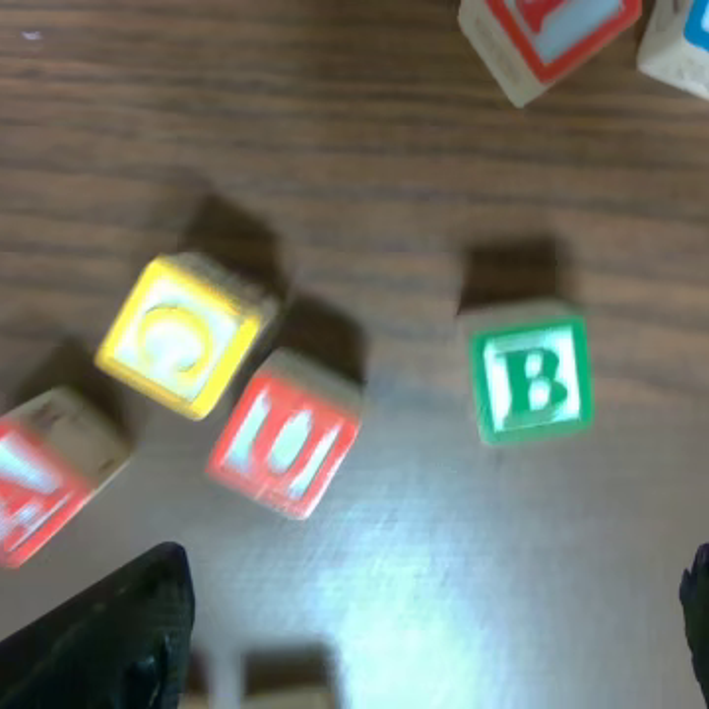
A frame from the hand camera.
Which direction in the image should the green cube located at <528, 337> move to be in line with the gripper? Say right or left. left
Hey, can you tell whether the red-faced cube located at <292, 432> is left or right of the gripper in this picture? left
